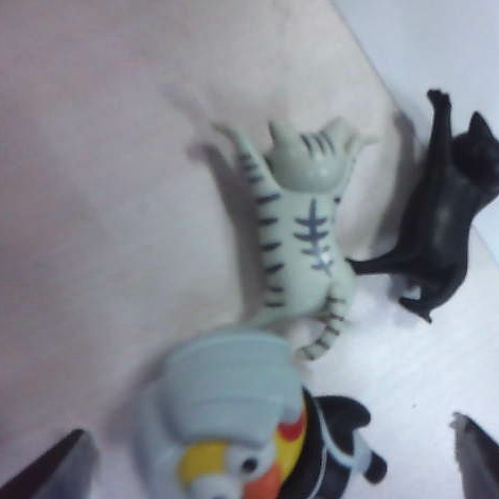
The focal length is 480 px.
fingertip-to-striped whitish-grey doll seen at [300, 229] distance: 5 cm.
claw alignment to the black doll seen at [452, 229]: Right by 4 cm / up by 2 cm.
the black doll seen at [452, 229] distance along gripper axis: 5 cm.
